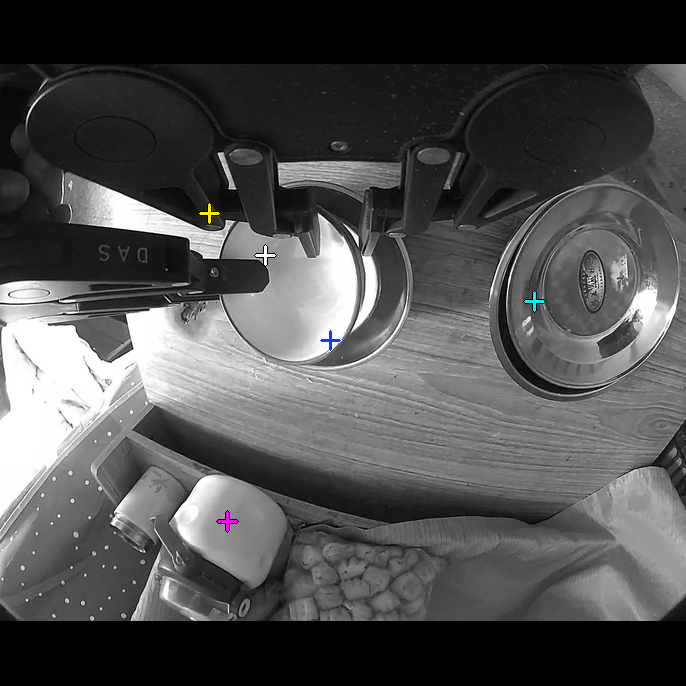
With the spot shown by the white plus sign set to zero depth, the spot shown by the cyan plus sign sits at 1.1 inches.
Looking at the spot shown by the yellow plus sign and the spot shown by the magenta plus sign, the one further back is the spot shown by the magenta plus sign.
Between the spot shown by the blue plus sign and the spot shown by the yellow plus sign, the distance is 3.6 inches.
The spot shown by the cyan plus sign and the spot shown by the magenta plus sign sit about 12.6 inches from each other.
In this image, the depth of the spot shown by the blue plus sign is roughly 6.3 inches.
